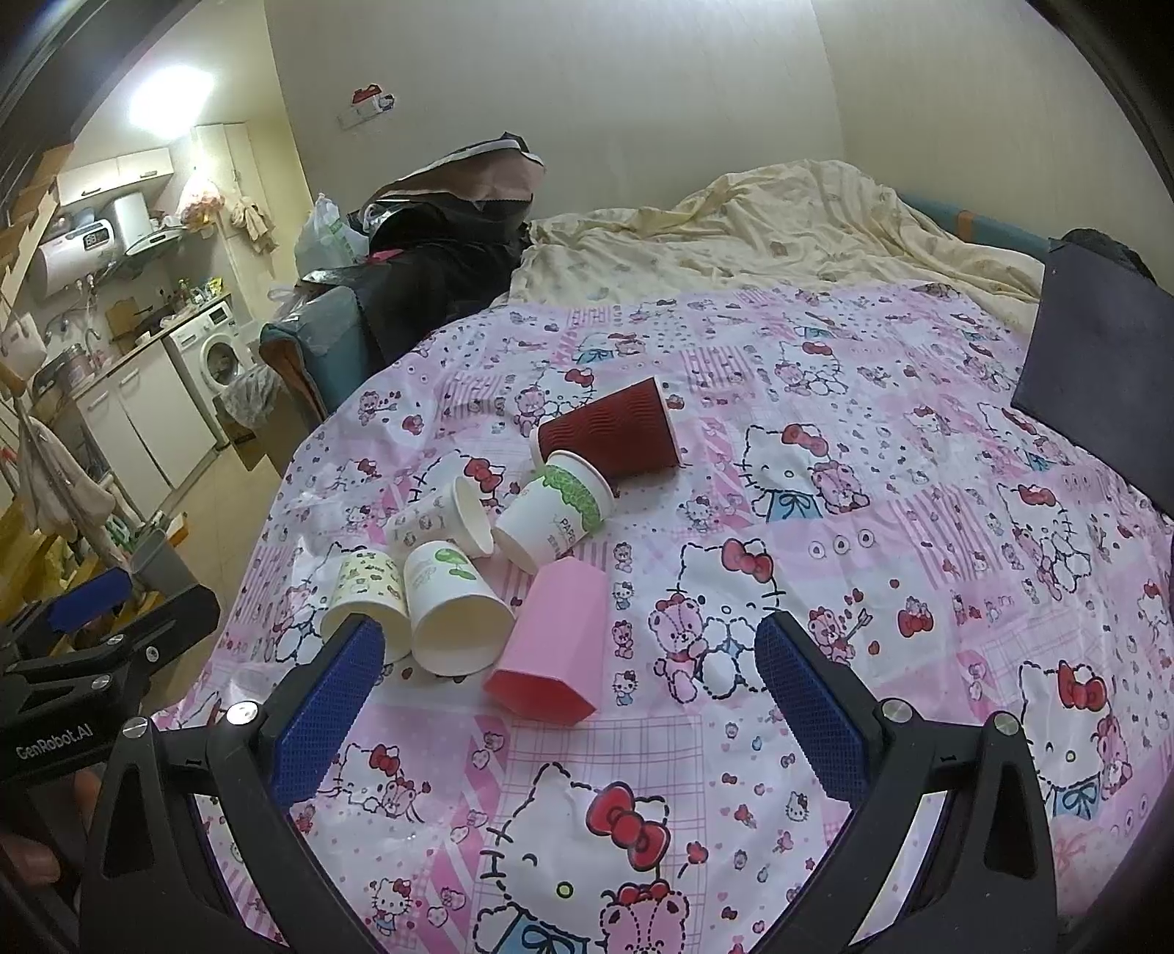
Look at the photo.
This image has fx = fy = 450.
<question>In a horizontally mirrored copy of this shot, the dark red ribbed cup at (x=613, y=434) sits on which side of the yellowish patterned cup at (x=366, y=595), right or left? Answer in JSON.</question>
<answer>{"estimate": "left"}</answer>
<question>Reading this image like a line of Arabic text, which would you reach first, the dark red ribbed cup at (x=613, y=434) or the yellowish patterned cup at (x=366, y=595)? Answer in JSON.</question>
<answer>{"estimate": "the dark red ribbed cup"}</answer>
